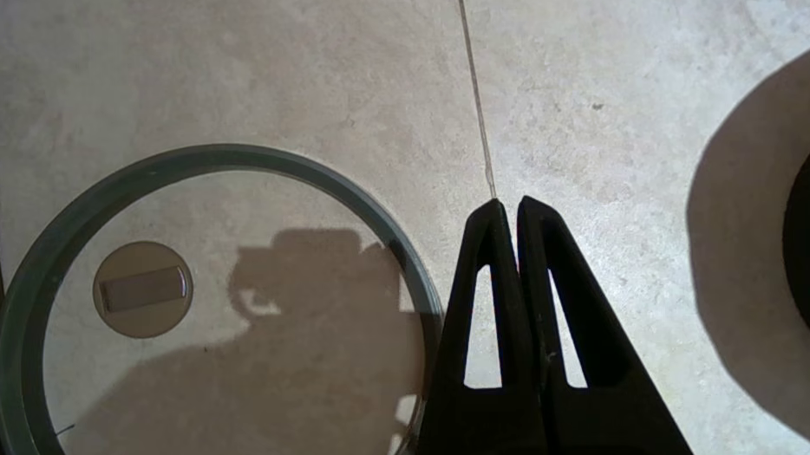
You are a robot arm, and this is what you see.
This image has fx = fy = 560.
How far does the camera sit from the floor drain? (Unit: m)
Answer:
0.338 m.
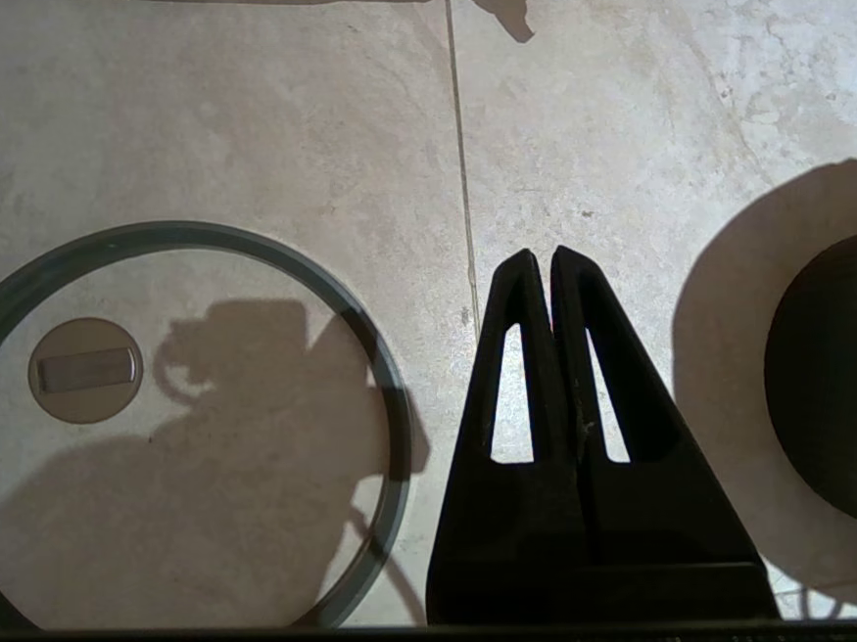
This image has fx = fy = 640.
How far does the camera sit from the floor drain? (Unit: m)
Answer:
0.349 m.
